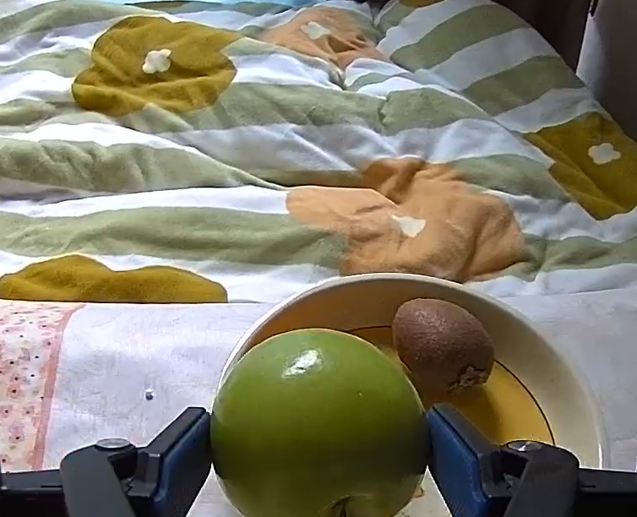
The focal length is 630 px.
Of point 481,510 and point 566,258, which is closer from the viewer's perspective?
point 481,510

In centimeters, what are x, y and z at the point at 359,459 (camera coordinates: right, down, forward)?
(0.8, 4.1, 12.5)

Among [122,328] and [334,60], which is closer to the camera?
[122,328]

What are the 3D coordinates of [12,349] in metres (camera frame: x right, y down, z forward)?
(-0.182, 0.053, 0.341)

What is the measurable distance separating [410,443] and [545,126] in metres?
0.95

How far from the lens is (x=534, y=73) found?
1019 millimetres

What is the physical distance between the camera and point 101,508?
82mm

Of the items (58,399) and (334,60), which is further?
(334,60)

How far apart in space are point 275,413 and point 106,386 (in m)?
0.23

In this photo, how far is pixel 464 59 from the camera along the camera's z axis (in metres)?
1.06

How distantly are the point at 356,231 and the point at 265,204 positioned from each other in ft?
0.37

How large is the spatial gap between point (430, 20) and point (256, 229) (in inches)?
25.76

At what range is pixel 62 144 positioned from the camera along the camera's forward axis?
2.548 ft

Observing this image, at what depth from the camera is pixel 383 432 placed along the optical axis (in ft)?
0.42

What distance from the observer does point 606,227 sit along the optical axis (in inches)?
30.51

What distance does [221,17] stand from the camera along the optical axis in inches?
45.63

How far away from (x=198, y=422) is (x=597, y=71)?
1443 mm

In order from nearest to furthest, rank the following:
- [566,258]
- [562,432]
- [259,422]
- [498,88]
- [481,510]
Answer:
[481,510] < [259,422] < [562,432] < [566,258] < [498,88]

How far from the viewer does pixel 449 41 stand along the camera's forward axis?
3.554 feet

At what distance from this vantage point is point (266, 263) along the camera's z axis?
67.3 cm

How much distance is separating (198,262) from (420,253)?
246 millimetres

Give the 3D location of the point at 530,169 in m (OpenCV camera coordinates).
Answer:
(0.288, -0.122, 0.819)

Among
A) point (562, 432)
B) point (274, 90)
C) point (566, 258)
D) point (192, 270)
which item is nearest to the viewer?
point (562, 432)
